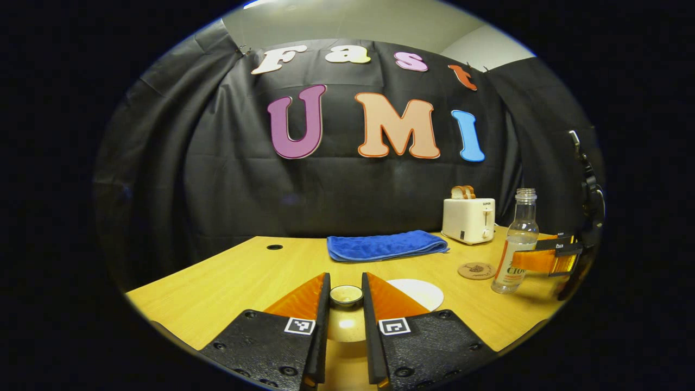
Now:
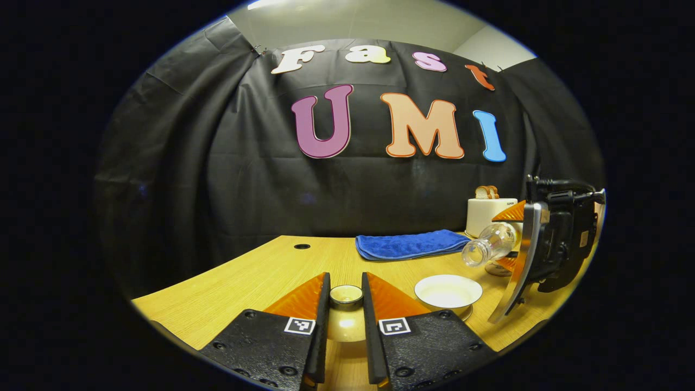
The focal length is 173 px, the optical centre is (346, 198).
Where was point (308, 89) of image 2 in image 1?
[285, 89]
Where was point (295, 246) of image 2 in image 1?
[268, 247]
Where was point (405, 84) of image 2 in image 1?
[382, 84]
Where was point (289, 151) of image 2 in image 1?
[263, 152]
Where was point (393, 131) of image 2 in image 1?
[366, 131]
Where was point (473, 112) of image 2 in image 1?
[452, 111]
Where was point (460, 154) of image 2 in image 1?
[436, 154]
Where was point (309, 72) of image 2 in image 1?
[288, 72]
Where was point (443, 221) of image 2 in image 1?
[418, 222]
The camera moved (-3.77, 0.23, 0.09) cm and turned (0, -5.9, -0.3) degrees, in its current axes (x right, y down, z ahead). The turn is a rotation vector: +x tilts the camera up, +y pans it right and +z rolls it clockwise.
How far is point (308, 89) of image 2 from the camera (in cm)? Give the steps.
Match in image 1: (285, 89)
Lens distortion: too large to triangulate
Depth ~ 62.5 cm
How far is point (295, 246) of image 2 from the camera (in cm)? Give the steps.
Match in image 1: (268, 247)
Lens distortion: too large to triangulate
Depth ~ 54.6 cm
